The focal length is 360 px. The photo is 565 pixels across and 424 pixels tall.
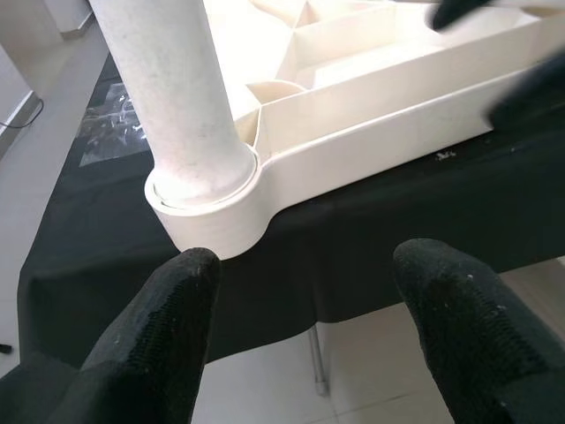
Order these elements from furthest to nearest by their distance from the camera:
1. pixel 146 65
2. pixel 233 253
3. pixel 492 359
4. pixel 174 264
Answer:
1. pixel 233 253
2. pixel 146 65
3. pixel 174 264
4. pixel 492 359

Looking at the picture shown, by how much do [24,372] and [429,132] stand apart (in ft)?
0.803

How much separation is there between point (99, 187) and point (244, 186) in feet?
0.564

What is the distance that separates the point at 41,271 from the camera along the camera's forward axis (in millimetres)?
246

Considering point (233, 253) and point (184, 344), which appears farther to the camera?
point (233, 253)

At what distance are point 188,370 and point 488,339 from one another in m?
0.057

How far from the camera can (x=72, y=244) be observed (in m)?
0.261

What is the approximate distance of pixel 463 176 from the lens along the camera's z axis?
0.823 ft

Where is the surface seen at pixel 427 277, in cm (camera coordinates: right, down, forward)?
(3.2, 1.5, 8.3)

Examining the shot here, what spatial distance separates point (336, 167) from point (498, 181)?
119 mm

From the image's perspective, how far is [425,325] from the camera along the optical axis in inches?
3.26

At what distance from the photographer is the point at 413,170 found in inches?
10.15

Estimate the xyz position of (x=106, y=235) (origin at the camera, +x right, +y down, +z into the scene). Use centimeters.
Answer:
(-13.5, 1.8, 26.5)

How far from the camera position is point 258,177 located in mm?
213

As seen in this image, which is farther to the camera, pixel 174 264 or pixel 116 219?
pixel 116 219

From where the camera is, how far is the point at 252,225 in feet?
0.736

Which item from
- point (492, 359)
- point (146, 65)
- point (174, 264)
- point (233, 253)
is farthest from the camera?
point (233, 253)

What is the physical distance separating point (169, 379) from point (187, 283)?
0.021m

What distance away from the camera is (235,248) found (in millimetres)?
226

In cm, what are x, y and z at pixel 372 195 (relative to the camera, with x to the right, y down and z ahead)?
(5.8, -1.1, 24.8)

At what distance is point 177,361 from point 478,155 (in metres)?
0.256

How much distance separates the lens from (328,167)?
0.238m

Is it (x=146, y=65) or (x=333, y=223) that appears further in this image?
(x=333, y=223)
